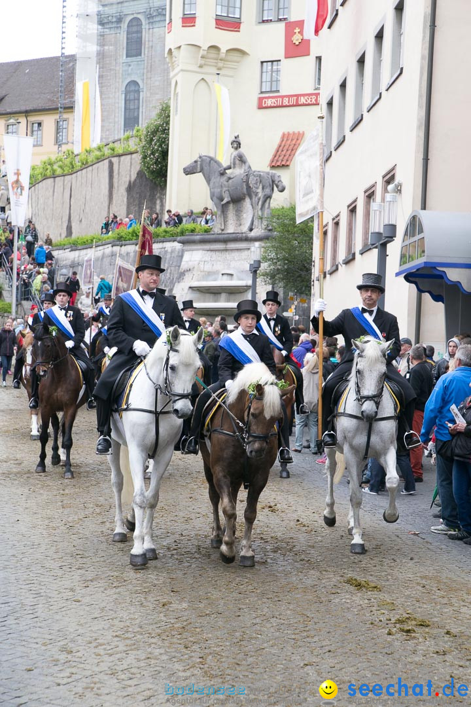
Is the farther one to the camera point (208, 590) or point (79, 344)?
point (79, 344)

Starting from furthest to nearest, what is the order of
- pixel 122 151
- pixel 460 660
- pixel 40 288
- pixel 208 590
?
pixel 122 151 → pixel 40 288 → pixel 208 590 → pixel 460 660

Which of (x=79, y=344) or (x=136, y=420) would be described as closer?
(x=136, y=420)

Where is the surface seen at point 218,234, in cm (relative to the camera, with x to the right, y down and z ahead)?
(-78, -532, 4709)

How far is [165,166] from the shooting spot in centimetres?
6209

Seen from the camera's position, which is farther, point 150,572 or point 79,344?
point 79,344

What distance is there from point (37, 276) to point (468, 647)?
4095 cm

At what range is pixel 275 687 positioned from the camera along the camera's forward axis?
230 inches

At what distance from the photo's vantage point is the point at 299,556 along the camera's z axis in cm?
970

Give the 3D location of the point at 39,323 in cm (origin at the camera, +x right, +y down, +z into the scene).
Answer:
(-297, -46, 1597)

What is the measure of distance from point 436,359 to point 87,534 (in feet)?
40.1

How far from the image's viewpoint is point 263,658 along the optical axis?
20.9 feet

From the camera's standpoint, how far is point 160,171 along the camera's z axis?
62188 millimetres

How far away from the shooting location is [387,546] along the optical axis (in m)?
10.4

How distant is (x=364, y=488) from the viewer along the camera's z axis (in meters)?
15.0

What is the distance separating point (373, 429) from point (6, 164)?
35.2 metres

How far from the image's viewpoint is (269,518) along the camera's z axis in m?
11.8

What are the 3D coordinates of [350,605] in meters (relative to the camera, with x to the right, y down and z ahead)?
(0.86, 1.88, 7.82)

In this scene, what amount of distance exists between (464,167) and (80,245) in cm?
3944

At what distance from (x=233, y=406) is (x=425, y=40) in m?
14.9

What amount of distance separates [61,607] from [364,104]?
891 inches

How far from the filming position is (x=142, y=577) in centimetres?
856

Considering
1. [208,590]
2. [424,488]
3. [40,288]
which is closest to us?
[208,590]
